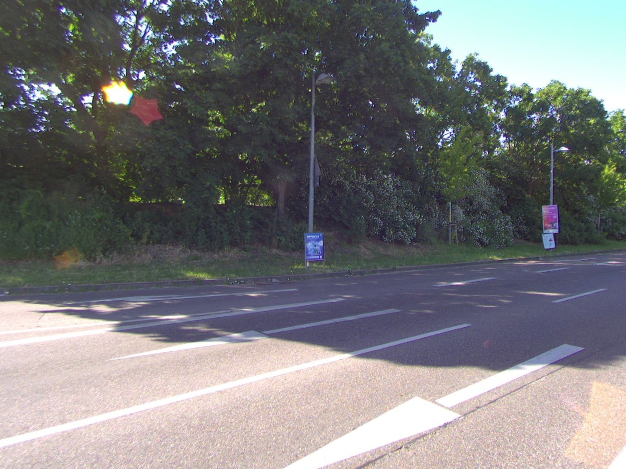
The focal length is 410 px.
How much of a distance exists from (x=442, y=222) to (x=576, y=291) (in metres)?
15.0

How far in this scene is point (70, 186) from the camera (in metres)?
14.1

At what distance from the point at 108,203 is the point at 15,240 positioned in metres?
4.37

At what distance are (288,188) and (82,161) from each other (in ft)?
28.0

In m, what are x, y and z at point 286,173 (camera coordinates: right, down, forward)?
(-0.94, -2.10, 14.75)

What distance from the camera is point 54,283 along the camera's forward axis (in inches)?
381

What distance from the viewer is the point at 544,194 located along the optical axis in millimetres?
34259

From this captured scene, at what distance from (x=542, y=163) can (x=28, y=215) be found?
31180 mm

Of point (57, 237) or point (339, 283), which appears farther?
point (57, 237)

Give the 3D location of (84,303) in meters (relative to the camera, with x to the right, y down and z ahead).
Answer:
(-4.40, 1.27, 8.10)

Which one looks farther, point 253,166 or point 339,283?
point 253,166

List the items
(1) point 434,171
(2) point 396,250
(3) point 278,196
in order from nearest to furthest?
(3) point 278,196 < (2) point 396,250 < (1) point 434,171

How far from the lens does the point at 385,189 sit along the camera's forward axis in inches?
827

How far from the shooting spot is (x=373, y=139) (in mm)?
15057

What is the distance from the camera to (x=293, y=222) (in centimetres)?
1901

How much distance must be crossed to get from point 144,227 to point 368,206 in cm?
1052

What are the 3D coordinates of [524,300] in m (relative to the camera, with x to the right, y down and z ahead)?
(4.42, 1.32, 8.61)

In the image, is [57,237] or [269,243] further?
[269,243]

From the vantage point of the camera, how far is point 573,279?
1184 centimetres

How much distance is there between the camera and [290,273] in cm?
1238

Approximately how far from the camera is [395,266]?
14685mm

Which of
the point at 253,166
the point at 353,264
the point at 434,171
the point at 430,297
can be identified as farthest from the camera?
the point at 434,171

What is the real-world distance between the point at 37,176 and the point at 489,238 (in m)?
22.0
